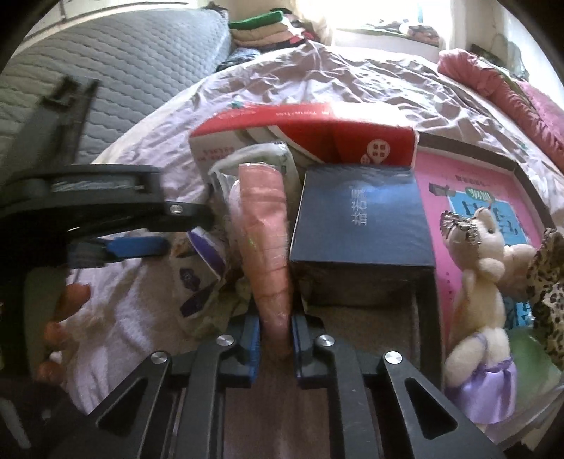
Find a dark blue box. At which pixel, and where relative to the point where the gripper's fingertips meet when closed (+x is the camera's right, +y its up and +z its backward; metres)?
[360,226], offset (0.040, 0.044, 0.025)

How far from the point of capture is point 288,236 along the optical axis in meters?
0.11

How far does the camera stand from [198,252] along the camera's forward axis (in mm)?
116

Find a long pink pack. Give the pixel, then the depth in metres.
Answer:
(264, 247), 0.098 metres

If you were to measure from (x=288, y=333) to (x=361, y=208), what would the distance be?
0.07 metres

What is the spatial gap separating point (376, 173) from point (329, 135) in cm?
4.1

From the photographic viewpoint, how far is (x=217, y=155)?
16.0 cm

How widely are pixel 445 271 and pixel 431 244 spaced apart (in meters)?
0.07

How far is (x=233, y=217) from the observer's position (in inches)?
4.03

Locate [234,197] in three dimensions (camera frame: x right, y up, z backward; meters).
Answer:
(-0.021, 0.021, -0.103)

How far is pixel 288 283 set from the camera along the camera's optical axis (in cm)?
10.3

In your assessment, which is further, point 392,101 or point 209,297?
point 392,101

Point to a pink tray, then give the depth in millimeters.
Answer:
[458,177], 177 millimeters

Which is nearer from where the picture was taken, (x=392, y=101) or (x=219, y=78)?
(x=392, y=101)

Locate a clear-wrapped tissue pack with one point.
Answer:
(268,155)

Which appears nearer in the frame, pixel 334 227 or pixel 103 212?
pixel 103 212

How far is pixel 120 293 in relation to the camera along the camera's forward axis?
161 millimetres

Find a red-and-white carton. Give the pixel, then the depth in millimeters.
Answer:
(303, 131), 134 millimeters

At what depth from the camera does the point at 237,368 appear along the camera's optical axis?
0.07m

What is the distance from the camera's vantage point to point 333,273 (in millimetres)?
103

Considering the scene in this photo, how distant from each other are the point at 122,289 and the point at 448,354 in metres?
0.25

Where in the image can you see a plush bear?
[486, 282]

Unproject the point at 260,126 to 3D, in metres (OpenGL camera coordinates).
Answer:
(-0.013, 0.082, -0.140)
